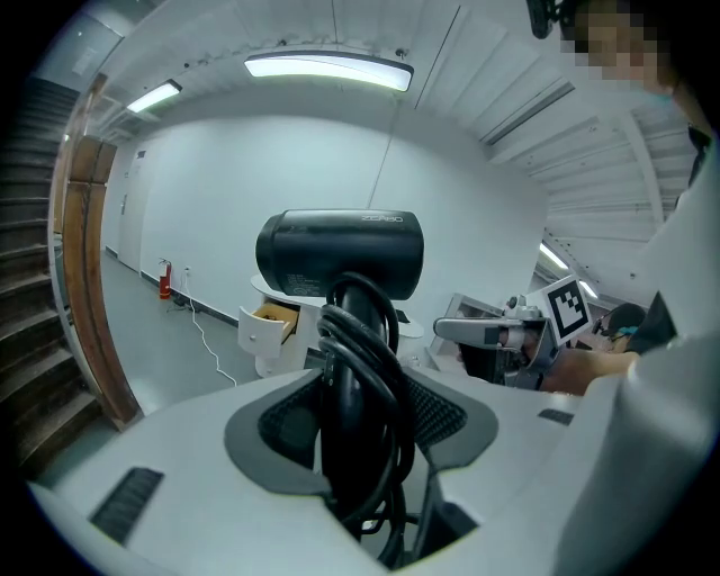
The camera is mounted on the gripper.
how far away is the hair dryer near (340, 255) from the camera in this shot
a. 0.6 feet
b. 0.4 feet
b
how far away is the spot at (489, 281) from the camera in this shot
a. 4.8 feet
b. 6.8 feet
a
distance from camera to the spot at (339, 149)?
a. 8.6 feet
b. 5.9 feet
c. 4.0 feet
c
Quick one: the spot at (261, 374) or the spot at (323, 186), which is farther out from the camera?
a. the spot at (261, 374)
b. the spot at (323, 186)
b
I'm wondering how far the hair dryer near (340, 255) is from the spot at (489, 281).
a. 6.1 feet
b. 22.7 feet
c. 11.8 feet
a
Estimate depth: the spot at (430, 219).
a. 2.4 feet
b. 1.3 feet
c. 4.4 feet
c
